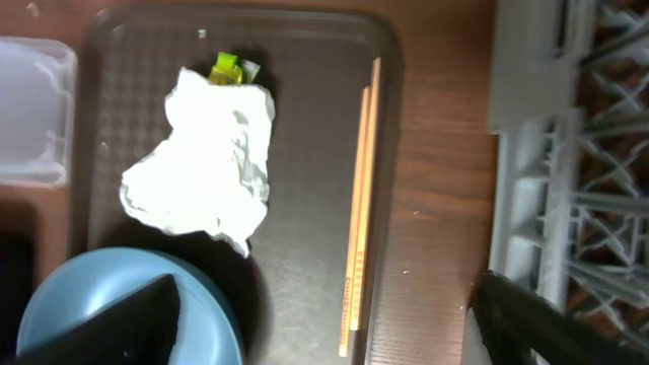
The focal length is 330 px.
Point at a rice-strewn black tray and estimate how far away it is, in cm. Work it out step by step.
Pixel: (314, 49)
Opposite edges: (72, 173), (390, 194)
Apparent span = √((390 − 72)² + (194 − 173)²) = 319 px
Actual span ≈ 31.0 cm
Distance from the camera = focal length × actual span ÷ apparent span = 330 × 31.0 ÷ 319 = 32.1 cm
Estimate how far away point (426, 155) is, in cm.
28.9
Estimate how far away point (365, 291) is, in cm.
29.7
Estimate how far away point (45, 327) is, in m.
0.296
